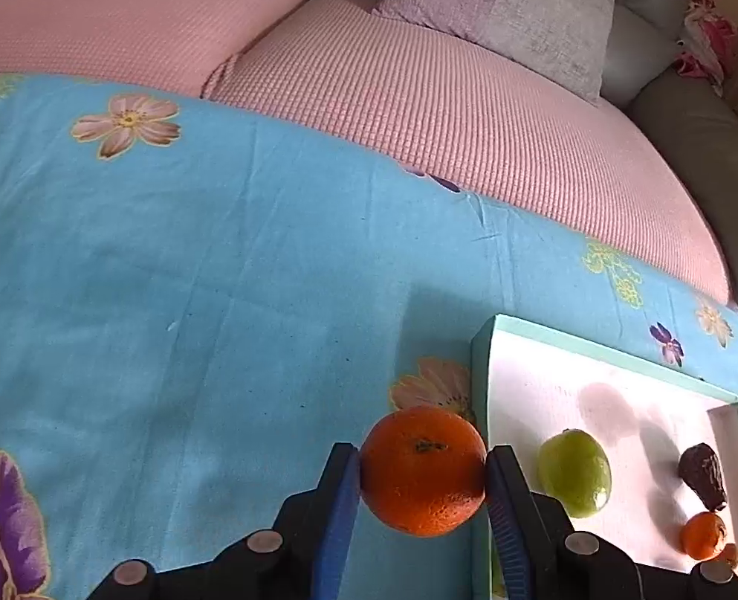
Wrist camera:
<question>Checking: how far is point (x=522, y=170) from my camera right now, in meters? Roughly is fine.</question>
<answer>approx. 0.45 m</answer>
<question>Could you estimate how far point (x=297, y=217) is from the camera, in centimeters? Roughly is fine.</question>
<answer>approx. 29 cm</answer>
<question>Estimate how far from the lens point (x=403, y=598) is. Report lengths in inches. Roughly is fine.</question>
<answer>approx. 7 in</answer>
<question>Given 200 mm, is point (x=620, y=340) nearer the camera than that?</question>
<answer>no</answer>
